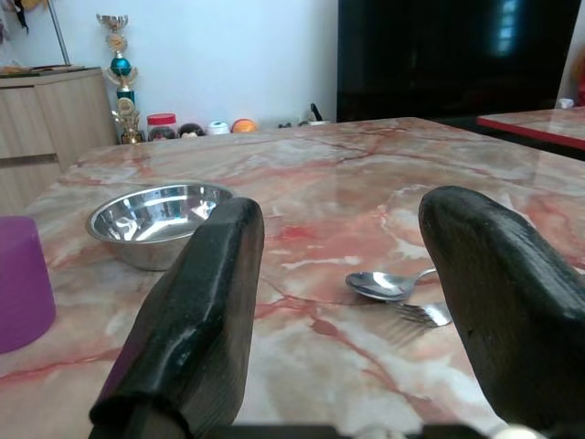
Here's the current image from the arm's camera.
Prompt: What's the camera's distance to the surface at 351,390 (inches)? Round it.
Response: Approximately 8 inches.

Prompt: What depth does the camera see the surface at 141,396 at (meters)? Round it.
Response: Approximately 0.06 meters.

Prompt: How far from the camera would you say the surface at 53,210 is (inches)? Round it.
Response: Approximately 19 inches.

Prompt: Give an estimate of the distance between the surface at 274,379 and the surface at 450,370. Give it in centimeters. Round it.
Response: Approximately 10 centimeters.

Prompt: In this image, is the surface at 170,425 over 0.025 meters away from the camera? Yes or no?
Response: Yes.

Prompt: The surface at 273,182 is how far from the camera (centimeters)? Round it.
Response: Approximately 55 centimeters.

